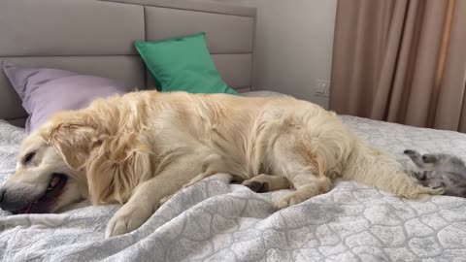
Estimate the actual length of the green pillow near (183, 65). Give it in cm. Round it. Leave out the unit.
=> 46
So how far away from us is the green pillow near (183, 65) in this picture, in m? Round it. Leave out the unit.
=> 2.13
